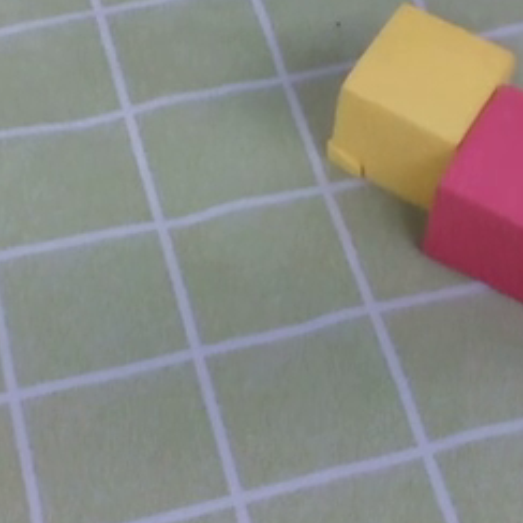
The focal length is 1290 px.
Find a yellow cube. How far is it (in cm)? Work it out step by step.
Pixel: (425, 78)
Opposite edges: (367, 177), (460, 28)
Apparent span = √((460 - 367)² + (177 - 28)²) = 176 px
Actual span ≈ 4.9 cm
Distance = focal length × actual span / apparent span = 1290 × 4.9 / 176 = 35.9 cm
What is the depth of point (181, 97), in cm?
38.8
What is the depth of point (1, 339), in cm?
34.4
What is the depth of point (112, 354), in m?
0.342
